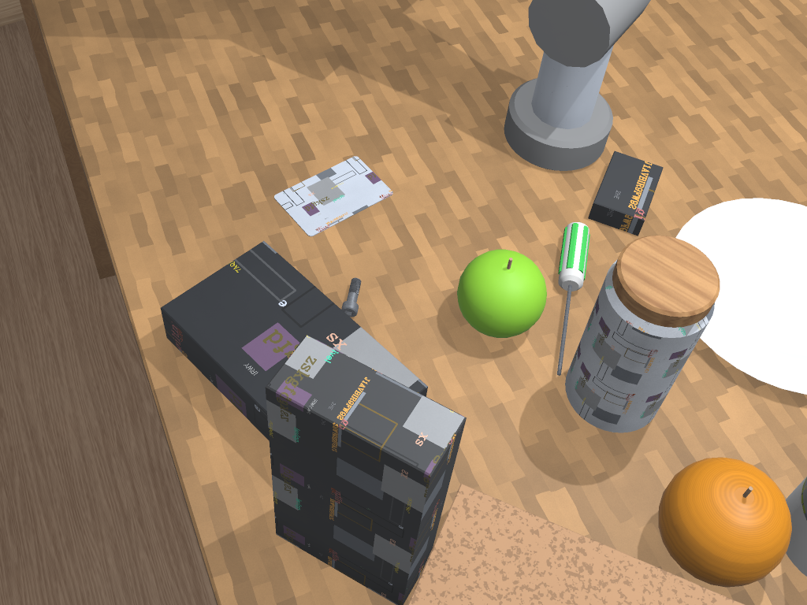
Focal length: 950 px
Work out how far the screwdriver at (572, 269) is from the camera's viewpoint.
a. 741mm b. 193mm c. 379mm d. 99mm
a
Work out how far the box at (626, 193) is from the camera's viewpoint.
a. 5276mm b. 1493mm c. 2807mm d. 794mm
d
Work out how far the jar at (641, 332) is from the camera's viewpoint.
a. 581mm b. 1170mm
a
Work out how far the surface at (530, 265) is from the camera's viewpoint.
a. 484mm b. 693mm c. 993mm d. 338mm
b
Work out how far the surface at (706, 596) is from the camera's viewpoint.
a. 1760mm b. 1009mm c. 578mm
c
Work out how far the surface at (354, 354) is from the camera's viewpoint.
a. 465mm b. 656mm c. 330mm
b
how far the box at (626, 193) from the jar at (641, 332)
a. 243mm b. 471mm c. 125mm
a
